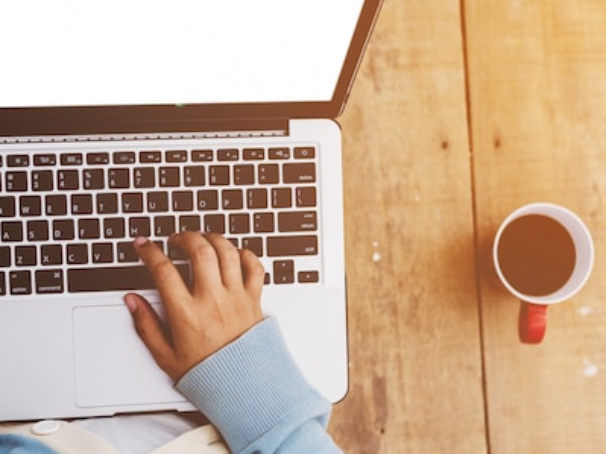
Depth-wise, which is further back, the blank white laptop screen at pixel x=138, y=34 or the mug of coffee at pixel x=541, y=261? Tell me briefly.
=> The mug of coffee, it's more distant.
Are the camera and the laptop keyboard at pixel x=122, y=207 separated by more than 210 centimeters?
=> No.
How far away from the viewer does the spacebar key at pixel x=116, y=278 sit? Tell me briefly.
=> Roughly 88.3 centimeters from the viewpoint.
Are the camera and the sweater cuff at pixel x=252, y=387 separated by more than 36 centimeters?
=> Yes.
Give me the depth of the laptop hinge at pixel x=137, y=132. Tell me briefly.
=> Maybe 87.6 centimeters.
How far does the point at x=280, y=431 sit from the mug of coffee at pixel x=541, y=261? Tell me briefly.
=> ~26.6 centimeters
What distance is the point at x=132, y=439 from the camera at? Tell me briefly.
=> Roughly 87.4 centimeters.
